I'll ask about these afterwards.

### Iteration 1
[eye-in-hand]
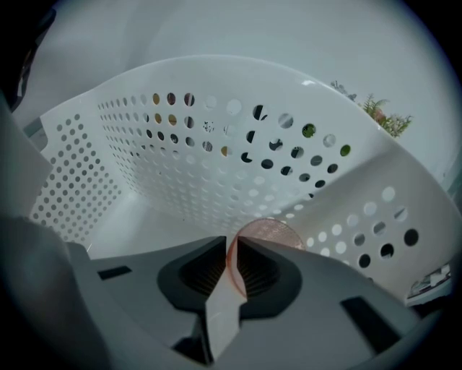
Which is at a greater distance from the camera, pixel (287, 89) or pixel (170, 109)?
It's pixel (170, 109).

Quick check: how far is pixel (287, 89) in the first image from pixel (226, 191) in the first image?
About 93mm.

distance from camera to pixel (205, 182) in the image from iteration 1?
105mm, roughly.


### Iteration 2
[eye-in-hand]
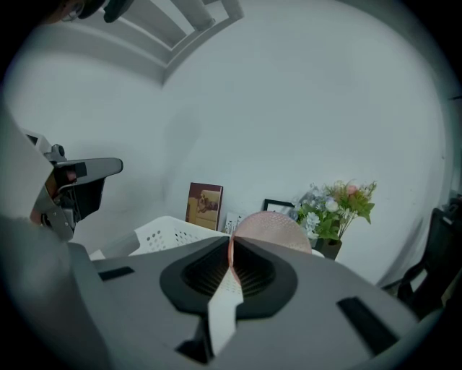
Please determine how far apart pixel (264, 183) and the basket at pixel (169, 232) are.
Just about 356mm.

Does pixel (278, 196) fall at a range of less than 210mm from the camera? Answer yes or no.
No.

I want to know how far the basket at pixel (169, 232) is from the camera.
That's 234mm.

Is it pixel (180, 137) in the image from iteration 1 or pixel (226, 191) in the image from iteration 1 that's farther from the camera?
It's pixel (226, 191) in the image from iteration 1.

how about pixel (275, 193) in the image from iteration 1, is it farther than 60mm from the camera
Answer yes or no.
Yes.

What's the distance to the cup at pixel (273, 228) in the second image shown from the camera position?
Estimated at 125mm.

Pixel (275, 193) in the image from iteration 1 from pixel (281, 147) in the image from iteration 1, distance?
About 43mm.

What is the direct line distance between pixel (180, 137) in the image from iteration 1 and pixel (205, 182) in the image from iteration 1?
That's roughly 47mm.

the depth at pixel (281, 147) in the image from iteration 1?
Depth: 66mm.

